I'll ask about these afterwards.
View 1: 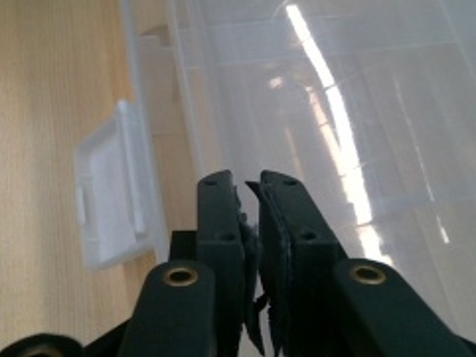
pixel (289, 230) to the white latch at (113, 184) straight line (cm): 13.8
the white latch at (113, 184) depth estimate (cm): 20.1
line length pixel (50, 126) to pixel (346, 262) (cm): 25.9
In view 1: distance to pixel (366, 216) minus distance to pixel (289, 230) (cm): 19.2
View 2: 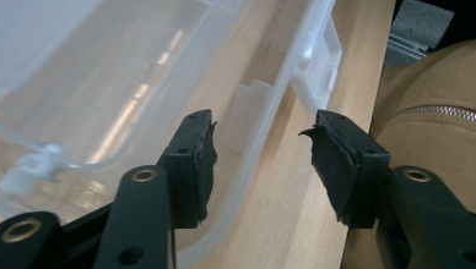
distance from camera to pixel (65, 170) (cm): 20.5
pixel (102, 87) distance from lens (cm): 23.7
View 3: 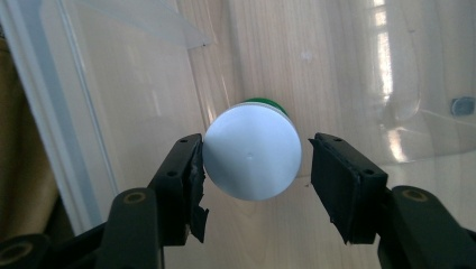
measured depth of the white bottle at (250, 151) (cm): 8.5
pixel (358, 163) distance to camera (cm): 7.4
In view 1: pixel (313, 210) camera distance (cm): 9.1
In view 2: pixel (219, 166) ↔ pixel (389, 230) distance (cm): 15.8
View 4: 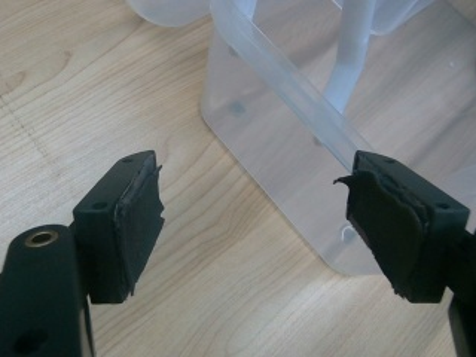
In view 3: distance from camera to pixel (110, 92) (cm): 15.9
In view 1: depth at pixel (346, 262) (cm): 7.4
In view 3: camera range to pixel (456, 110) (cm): 13.6
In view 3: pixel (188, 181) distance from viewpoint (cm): 7.6
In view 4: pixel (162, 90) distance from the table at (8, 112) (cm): 10.1
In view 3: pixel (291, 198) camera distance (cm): 15.9
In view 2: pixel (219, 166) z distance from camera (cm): 22.0
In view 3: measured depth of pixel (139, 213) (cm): 6.0
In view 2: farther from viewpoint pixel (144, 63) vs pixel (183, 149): pixel (144, 63)
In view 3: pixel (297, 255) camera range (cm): 16.7
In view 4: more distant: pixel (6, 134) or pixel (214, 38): pixel (6, 134)
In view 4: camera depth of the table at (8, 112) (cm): 20.6
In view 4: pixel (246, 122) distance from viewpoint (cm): 19.5
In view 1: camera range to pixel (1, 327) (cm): 23.3
